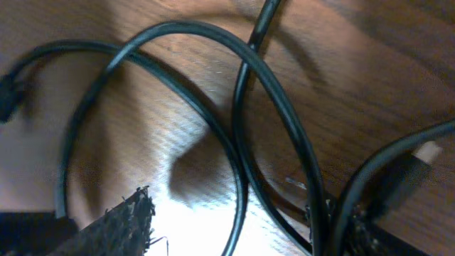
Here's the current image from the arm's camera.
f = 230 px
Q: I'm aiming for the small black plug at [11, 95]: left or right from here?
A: Confirmed: left.
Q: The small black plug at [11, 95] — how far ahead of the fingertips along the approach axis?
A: Approximately 4.5 centimetres.
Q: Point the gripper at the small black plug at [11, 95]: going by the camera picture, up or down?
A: Direction: up.
